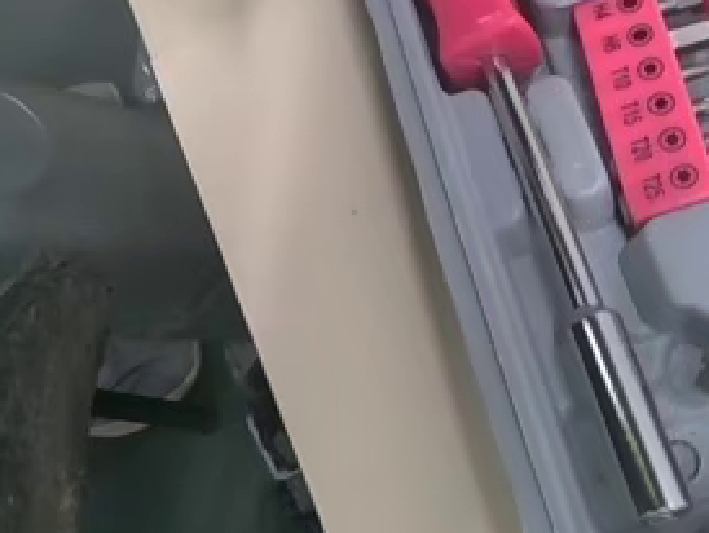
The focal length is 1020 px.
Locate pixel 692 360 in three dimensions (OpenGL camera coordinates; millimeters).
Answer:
(58, -16, -174)

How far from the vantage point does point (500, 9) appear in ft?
0.63

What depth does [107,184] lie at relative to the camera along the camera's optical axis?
42.6 centimetres

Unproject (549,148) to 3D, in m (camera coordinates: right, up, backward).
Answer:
(0.037, 0.022, -0.190)

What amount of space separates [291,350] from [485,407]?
4.5 cm

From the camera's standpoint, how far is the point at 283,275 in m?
0.21

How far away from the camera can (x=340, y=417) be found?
19.3 centimetres

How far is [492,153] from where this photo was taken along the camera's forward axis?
19.2 cm

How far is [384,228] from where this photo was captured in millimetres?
205

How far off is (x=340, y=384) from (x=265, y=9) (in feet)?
0.30

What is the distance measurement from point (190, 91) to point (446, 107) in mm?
66

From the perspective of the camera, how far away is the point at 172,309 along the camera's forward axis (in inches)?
18.64

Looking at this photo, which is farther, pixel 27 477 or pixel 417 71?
pixel 417 71

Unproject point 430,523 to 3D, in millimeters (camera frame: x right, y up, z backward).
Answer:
(13, -45, -182)

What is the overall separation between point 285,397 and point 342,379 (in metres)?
0.01

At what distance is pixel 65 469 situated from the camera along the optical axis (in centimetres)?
8.8

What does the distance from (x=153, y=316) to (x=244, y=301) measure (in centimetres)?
27.0

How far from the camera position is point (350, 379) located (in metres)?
0.20
